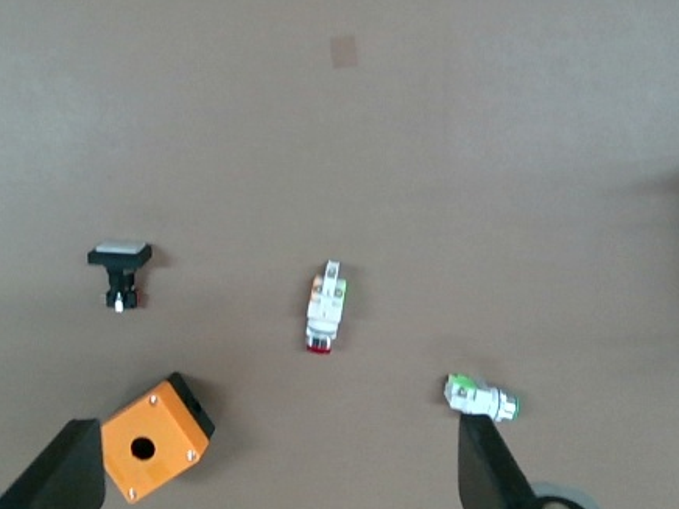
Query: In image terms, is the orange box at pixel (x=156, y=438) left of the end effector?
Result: yes
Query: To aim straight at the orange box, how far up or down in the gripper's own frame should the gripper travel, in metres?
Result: 0.173 down
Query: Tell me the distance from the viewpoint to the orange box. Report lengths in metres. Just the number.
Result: 0.522
